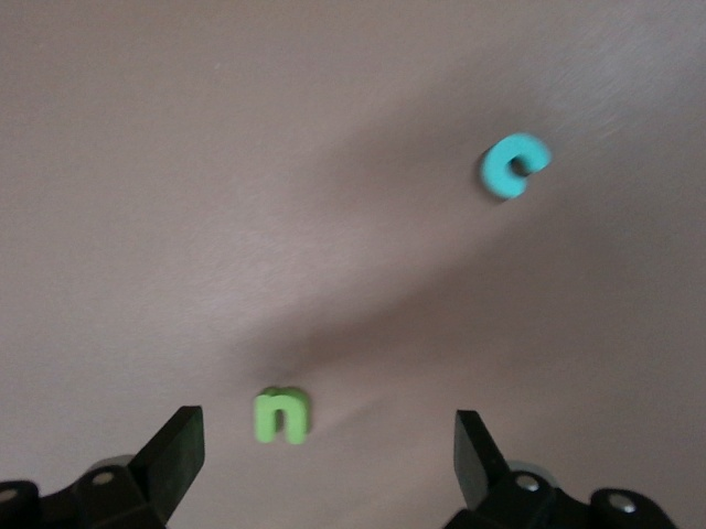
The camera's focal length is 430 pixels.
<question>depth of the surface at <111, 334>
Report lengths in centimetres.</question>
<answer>20.5 centimetres.</answer>
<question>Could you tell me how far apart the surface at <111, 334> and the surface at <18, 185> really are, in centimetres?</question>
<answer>8.2 centimetres.</answer>
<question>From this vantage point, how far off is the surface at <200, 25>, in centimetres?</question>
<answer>18.5 centimetres.</answer>
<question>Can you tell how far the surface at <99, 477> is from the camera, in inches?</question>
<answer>4.1 inches.</answer>
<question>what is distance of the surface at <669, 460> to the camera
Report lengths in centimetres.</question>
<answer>19.7 centimetres.</answer>
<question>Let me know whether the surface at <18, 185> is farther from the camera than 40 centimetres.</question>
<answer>No.</answer>
